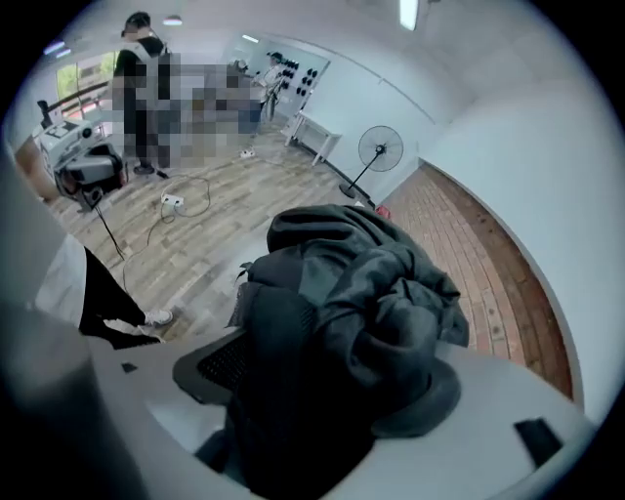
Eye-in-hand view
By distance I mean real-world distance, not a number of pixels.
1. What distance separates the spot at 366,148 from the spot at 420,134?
Approx. 102 cm.
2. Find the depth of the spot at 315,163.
Approx. 267 cm.
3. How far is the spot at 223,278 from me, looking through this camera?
Approx. 106 cm.
